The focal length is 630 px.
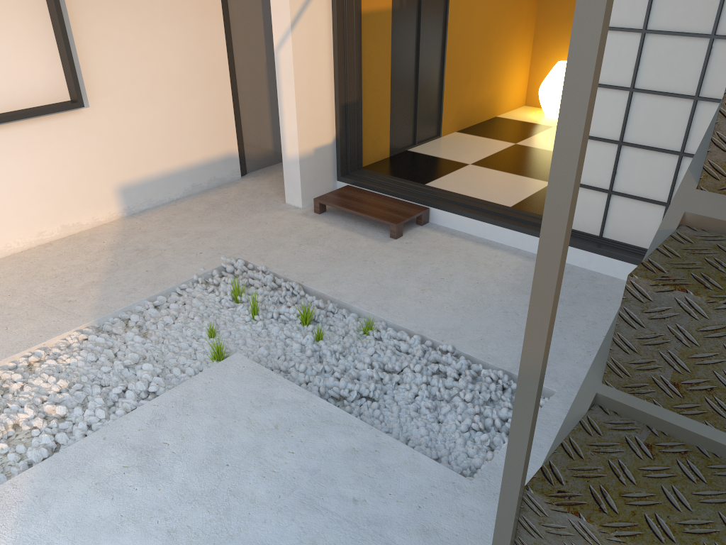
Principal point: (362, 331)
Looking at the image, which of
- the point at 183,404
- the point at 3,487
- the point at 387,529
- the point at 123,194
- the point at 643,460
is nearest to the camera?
the point at 643,460

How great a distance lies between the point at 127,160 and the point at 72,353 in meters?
1.73

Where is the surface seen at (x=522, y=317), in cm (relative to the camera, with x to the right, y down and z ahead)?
(78, -7, 307)

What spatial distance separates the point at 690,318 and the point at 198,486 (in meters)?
1.66

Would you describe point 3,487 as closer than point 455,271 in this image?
Yes

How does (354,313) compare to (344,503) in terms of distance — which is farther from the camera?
(354,313)

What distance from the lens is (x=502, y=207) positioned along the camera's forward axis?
3890 millimetres

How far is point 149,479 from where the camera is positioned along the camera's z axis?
2.09m

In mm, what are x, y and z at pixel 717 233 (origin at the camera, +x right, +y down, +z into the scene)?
(554, -154, 980)

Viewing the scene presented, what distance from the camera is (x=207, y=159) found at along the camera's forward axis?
180 inches

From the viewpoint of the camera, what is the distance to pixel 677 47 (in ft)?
9.44

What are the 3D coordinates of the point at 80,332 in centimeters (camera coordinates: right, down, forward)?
(-137, 0, 304)

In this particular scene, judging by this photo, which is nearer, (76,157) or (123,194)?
(76,157)

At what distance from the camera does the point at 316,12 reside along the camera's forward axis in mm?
3820

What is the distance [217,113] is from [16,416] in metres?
2.80

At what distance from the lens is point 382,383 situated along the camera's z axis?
8.75ft

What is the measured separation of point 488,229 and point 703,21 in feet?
4.90

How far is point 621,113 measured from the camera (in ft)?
10.3

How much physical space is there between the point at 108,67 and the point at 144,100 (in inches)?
12.1

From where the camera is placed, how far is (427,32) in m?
4.74

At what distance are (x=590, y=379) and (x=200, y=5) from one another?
4092 mm

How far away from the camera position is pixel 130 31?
3.81 meters

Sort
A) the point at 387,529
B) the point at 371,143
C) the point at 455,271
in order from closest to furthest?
the point at 387,529 → the point at 455,271 → the point at 371,143
